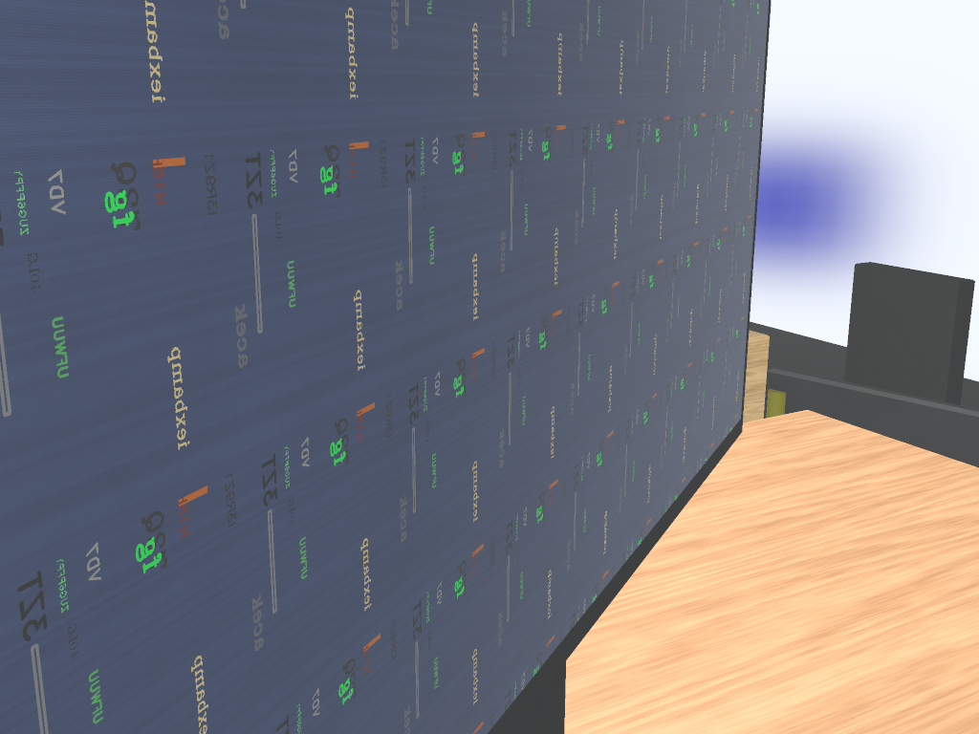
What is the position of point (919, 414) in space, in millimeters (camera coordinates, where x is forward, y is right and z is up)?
(1412, 568, -63)

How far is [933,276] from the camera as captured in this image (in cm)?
304.5

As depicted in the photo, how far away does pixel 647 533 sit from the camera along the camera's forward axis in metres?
0.465

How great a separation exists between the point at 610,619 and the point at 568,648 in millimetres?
325

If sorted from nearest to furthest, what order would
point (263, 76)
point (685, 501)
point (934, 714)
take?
1. point (263, 76)
2. point (685, 501)
3. point (934, 714)

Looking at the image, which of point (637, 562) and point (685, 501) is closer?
point (637, 562)

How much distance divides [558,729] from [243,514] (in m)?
0.255

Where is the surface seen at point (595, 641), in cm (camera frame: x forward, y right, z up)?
(67.1, 6.6, -17.3)

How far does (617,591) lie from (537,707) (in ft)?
0.211

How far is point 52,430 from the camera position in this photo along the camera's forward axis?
155mm

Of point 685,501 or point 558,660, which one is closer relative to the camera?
point 558,660

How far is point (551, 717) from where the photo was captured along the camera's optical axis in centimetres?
40.5

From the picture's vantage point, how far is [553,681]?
40.3 cm

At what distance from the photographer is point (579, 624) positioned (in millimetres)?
394

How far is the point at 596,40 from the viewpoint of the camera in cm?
34.0

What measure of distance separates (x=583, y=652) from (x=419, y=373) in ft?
1.461

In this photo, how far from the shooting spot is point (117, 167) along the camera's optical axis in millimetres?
161

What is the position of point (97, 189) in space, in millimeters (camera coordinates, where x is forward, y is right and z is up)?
(158, -58, 26)

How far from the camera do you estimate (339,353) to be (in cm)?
22.3

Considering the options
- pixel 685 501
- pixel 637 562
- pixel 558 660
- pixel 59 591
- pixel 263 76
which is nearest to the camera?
pixel 59 591

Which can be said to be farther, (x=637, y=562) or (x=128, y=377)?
(x=637, y=562)

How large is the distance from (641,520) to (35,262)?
34.0 cm

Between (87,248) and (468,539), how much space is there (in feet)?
0.525
